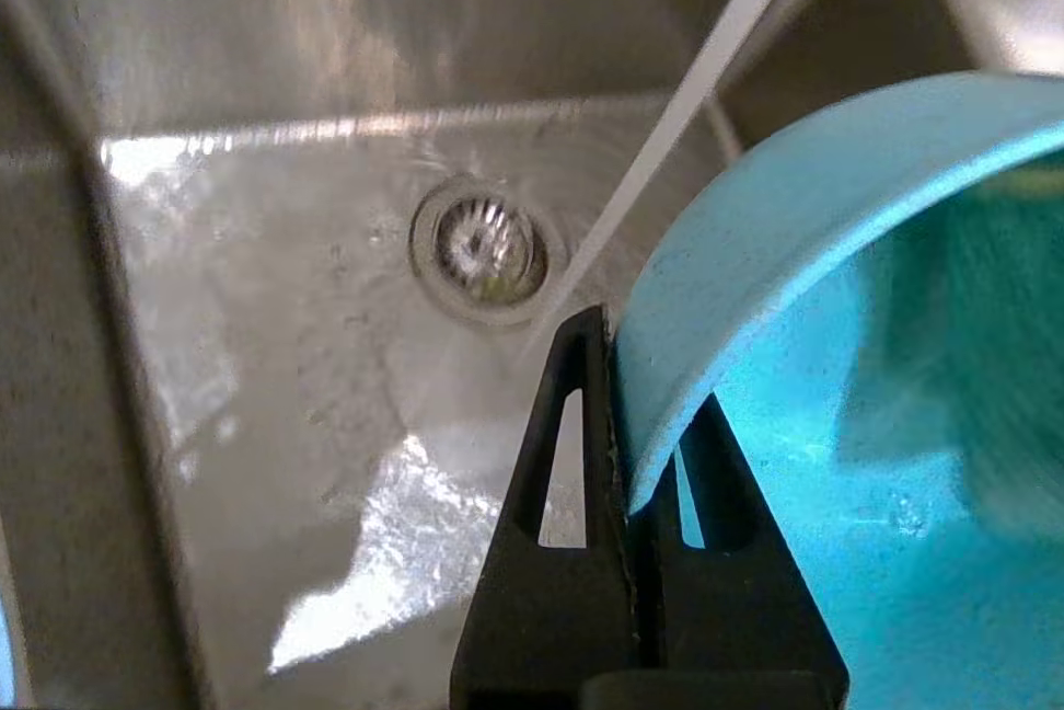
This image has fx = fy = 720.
the drain strainer measured width: 10.2 cm
the teal bowl at (1021,620) compared to the drain strainer, nearer: the teal bowl
spatial distance the drain strainer at (486,248) to the teal bowl at (1021,620): 40.7 cm
